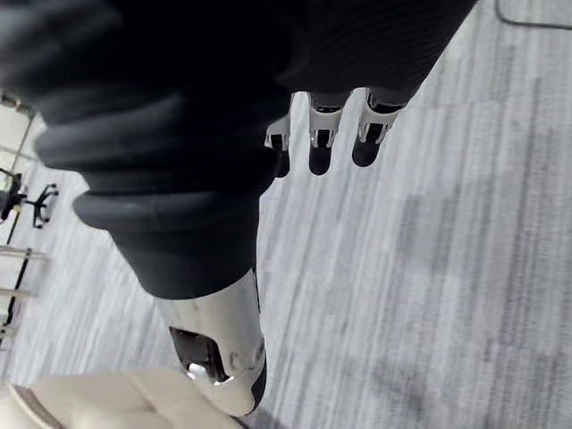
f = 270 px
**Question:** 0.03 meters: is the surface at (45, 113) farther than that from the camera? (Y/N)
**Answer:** Y

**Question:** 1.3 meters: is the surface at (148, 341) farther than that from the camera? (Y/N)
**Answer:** N

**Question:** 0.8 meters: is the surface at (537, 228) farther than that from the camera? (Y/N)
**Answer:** N

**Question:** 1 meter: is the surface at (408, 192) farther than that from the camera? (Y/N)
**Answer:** N

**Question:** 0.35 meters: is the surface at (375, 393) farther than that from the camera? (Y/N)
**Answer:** Y

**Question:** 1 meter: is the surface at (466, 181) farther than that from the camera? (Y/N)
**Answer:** N

